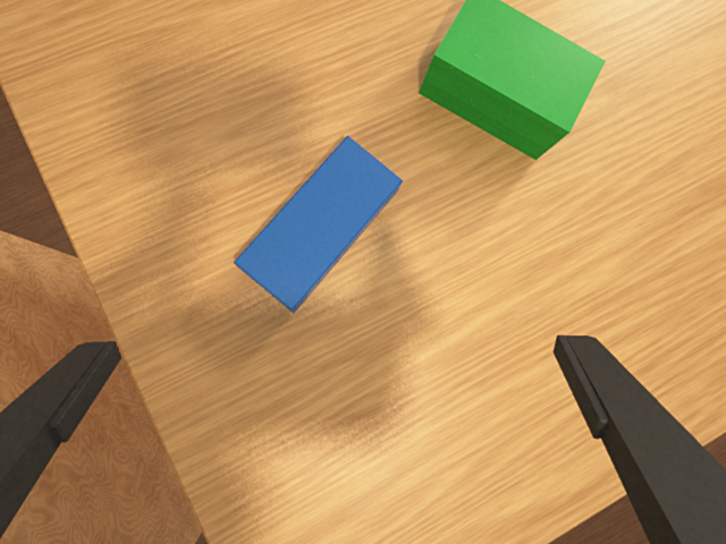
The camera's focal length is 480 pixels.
Operator: Depth of the block at pixel 319,224 from the viewer?
Robot: ~30.6 cm
Operator: I'd like the distance from the camera to pixel 440,295.
Robot: ~33.6 cm
Operator: Estimate the distance from the camera to pixel 644,347.
Robot: ~34.5 cm
Operator: the depth at pixel 286,79?
Robot: ~34.8 cm
Operator: How much is the distance from the block at pixel 319,224 to pixel 440,295?
Robot: ~9.8 cm
Operator: Tell me the distance from the viewpoint to pixel 610,87.
Robot: ~37.3 cm
Operator: How much distance separates the camera from pixel 132,110?
Robot: ~33.4 cm
Operator: What distance is there between pixel 132,110 and pixel 286,79?
Robot: ~10.9 cm
